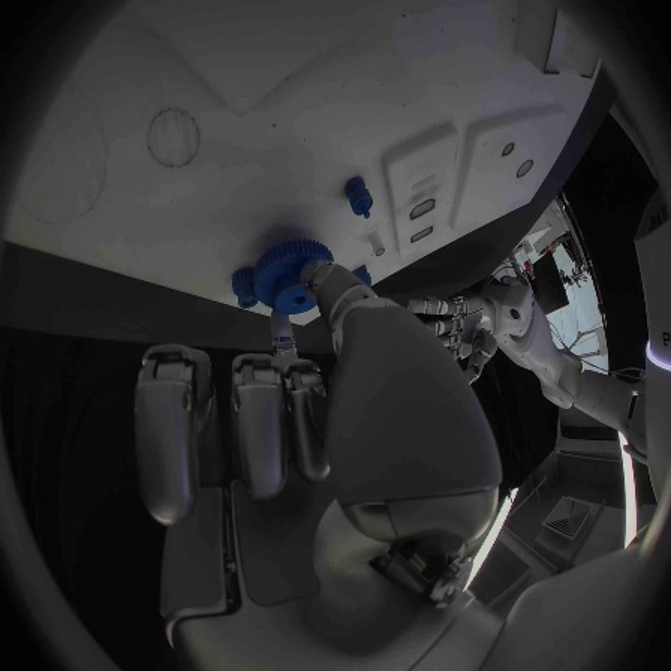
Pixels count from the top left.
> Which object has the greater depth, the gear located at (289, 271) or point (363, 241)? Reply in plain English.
I think point (363, 241).
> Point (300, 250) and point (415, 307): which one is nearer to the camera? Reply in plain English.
Point (300, 250).
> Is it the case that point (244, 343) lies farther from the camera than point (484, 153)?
Yes
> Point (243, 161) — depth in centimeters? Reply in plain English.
Roughly 7.6 centimetres.
